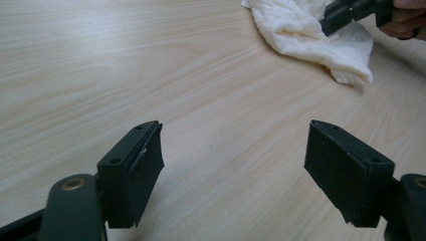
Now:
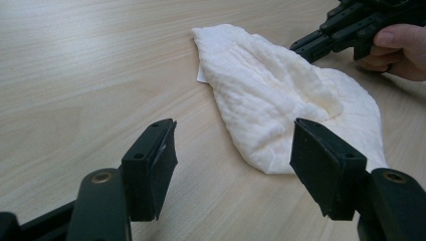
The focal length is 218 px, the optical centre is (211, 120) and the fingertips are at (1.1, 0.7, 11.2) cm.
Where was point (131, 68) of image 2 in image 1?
[176, 33]
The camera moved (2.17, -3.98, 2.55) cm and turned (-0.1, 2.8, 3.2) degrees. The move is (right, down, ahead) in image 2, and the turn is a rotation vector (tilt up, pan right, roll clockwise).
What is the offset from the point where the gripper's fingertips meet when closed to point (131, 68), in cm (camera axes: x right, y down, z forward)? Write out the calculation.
In image 1: (176, 33)
Lens distortion: small
Corrected for the turn = (176, 33) rotated by (0.1, -2.8, -3.2) degrees = (160, 34)
Shift in y = 34 - 68 = -34 px
Pixels from centre = 34 - 120 = -86 px
Depth = (focal length * move down - pixels from centre * move ahead) / shift = (218 * (-3.98) - (-86) * 2.55) / (-34) = (-867.64 - (-219.3)) / (-34) = -648.34 / (-34) = 19.1 cm
Right of the camera = (x - centre x) * depth / focal length = (131 - 211) * 19.1 / 218 = -7.0 cm
Down from the camera = (y - centre y) * depth / focal length = (68 - 120) * 19.1 / 218 = -4.6 cm
From the fingertips = (right, down, depth) - fingertips = (-7.0, -4.6, 19.1) - (1.1, 0.7, 11.2) = (-8.1, -5.3, 7.9) cm
Would closing now pinch that exact spot? no
